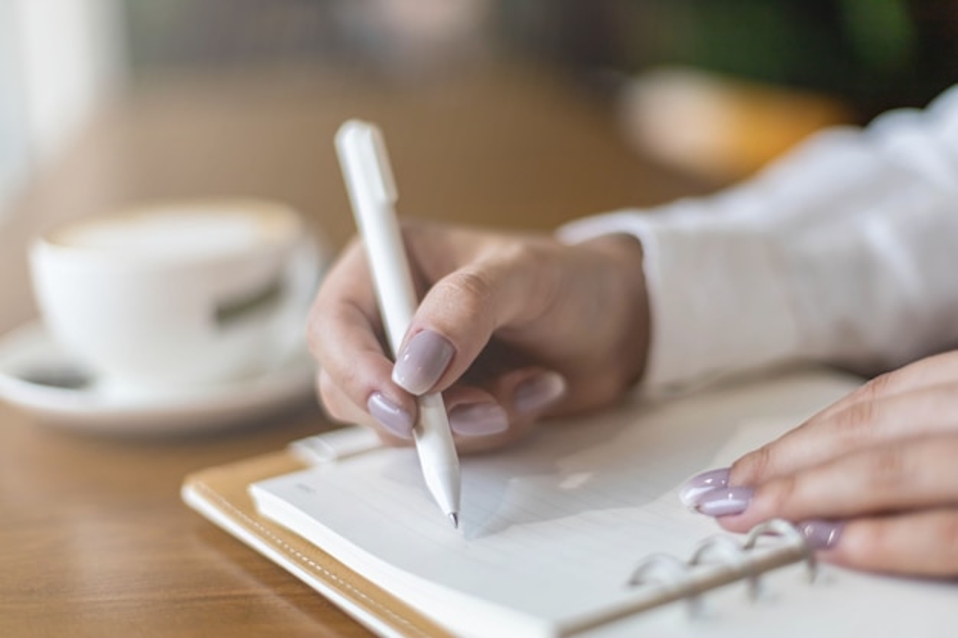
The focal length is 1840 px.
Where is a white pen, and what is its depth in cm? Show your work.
Location: (395, 294)
Edge pixels: (352, 120), (456, 527)
Size in pixels = sqrt((456 - 352)^2 + (527 - 120)^2) = 420 px
Physical size ≈ 14.1 cm
Distance from the camera = focal length * physical size / size in pixels = 1840 * 14.1 / 420 = 61.8 cm
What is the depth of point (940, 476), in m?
0.516
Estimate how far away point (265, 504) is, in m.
0.585
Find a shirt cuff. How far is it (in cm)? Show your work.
Location: (704, 292)
Edge pixels: (628, 210), (769, 363)
Size in pixels = sqrt((769 - 628)^2 + (363 - 210)^2) = 208 px
Physical size ≈ 7.9 cm
Distance from the camera = focal length * physical size / size in pixels = 1840 * 7.9 / 208 = 69.9 cm
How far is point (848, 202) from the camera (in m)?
0.846
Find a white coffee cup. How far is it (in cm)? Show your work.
Location: (179, 291)
Edge pixels: (39, 297), (317, 282)
Size in pixels = sqrt((317 - 39)^2 + (297 - 282)^2) = 278 px
Physical size ≈ 10.6 cm
Distance from the camera = focal length * physical size / size in pixels = 1840 * 10.6 / 278 = 70.2 cm
